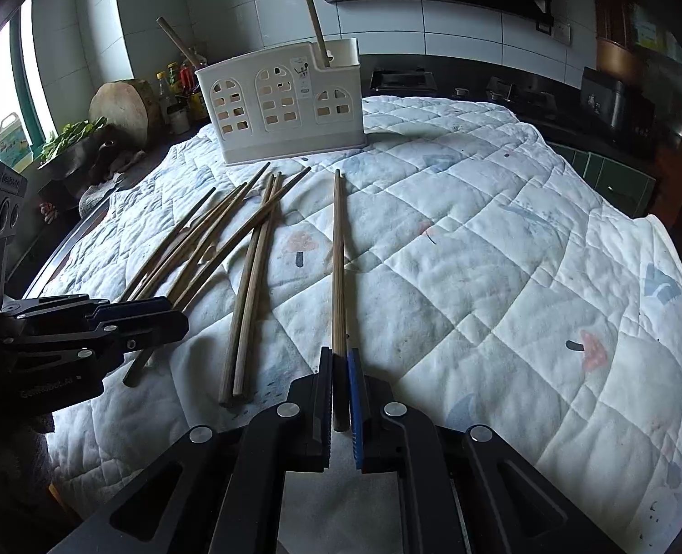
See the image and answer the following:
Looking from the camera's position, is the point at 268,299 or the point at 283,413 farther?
the point at 268,299

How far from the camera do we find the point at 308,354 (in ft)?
0.450

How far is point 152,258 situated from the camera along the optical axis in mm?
204

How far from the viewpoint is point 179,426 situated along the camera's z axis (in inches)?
4.38

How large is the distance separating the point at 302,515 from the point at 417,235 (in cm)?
18.1

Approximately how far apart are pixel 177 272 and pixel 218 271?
0.042 m

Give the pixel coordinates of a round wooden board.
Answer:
[119,104]

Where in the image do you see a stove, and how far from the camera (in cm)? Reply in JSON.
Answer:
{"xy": [401, 79], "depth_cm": 69.7}

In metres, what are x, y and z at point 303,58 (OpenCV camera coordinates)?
(-0.038, -0.236, 0.232)

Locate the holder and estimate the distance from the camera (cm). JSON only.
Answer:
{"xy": [287, 100], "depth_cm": 26.9}

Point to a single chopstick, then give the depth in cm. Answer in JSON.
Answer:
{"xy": [338, 259], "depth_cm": 17.4}

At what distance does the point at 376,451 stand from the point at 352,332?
8.0 centimetres

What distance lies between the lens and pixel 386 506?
8.1 centimetres

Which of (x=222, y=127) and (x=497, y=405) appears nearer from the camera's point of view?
(x=497, y=405)

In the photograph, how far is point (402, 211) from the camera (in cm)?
21.5

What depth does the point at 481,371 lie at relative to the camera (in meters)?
0.119

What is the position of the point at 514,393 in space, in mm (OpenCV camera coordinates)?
(84, 55, 107)

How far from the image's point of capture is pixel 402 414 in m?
0.075

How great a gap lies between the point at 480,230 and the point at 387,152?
0.166 metres

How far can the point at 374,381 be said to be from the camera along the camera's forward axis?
98 mm
